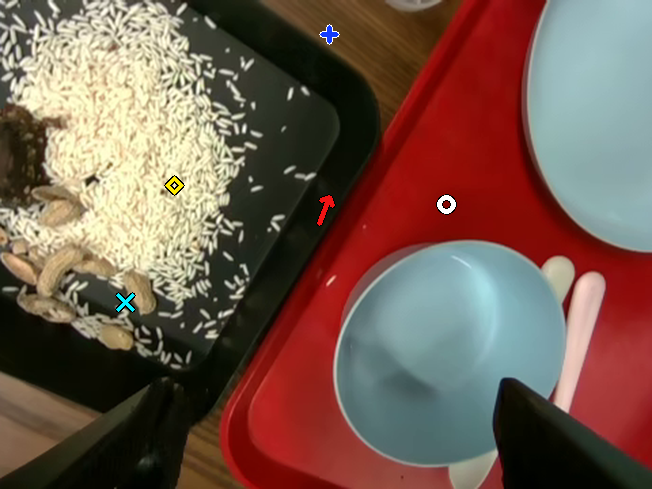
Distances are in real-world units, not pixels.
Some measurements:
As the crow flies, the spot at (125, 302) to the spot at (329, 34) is 0.170m.
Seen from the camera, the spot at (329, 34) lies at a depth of 0.217m.
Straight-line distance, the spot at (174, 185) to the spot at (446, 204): 0.143m.
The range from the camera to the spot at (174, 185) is 0.218m.
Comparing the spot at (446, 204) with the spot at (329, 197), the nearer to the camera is the spot at (329, 197).
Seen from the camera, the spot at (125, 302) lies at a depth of 0.229m.
